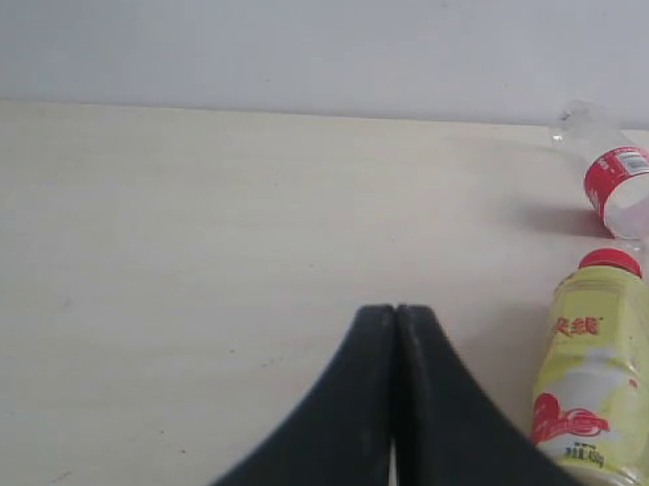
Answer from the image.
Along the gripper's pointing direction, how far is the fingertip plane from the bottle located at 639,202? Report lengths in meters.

About 0.354 m, forward only.

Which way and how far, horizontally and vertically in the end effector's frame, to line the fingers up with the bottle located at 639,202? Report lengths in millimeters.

The gripper should go 182 mm right and 116 mm down.

